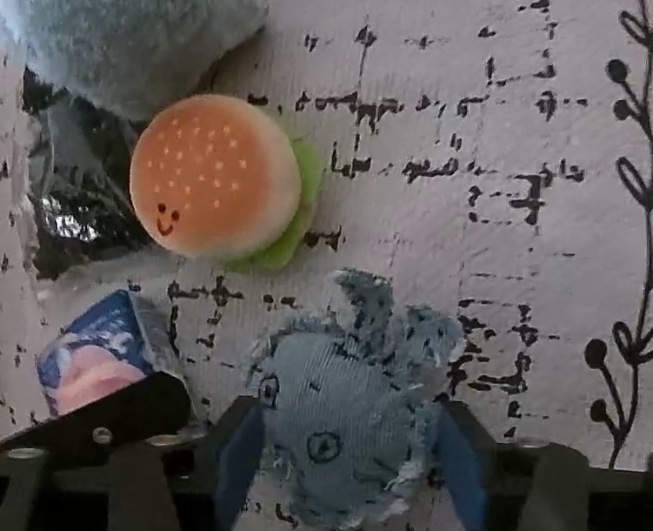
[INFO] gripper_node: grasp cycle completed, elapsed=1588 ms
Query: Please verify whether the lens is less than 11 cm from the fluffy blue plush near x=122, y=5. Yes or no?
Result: no
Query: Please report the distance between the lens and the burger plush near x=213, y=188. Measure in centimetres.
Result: about 17.8 cm
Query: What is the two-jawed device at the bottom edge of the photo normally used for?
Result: Gripping and lifting objects
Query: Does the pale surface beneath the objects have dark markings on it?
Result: Yes, it does.
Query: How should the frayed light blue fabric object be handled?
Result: Hold it gently around its main body and avoid pulling on the loose threads.
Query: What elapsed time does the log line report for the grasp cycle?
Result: 1588 ms
